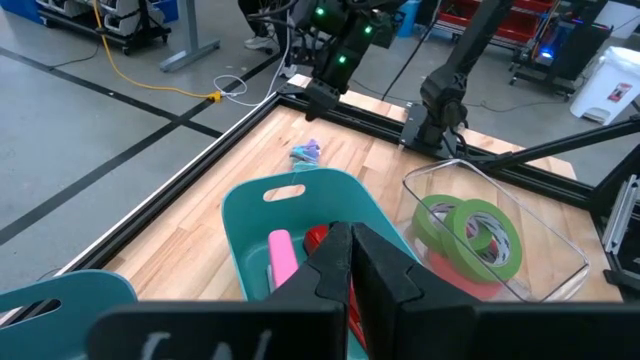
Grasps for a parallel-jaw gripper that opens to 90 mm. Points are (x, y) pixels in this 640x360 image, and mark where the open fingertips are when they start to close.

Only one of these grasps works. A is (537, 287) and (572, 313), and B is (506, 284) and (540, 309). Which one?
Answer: A

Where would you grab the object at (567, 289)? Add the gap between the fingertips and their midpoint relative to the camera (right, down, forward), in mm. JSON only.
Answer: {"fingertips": [[551, 282], [576, 304]], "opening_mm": 34, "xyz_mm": [313, 144, 417]}

